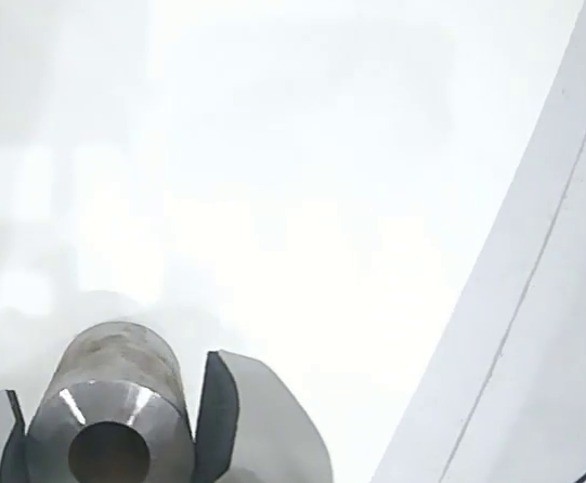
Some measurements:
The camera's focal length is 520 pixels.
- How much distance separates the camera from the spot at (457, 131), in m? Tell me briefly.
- The spot at (457, 131) is at a depth of 0.175 metres.
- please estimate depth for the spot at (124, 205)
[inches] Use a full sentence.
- From where the picture was taken, the spot at (124, 205) is about 5.8 inches away.
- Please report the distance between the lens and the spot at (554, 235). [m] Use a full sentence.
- From the lens, the spot at (554, 235) is about 0.857 metres away.
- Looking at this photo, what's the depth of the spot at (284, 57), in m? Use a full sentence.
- Seen from the camera, the spot at (284, 57) lies at a depth of 0.156 metres.
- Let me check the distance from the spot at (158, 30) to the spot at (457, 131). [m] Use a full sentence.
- The vector from the spot at (158, 30) to the spot at (457, 131) has a length of 0.088 metres.
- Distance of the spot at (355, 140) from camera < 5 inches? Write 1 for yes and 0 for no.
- 0
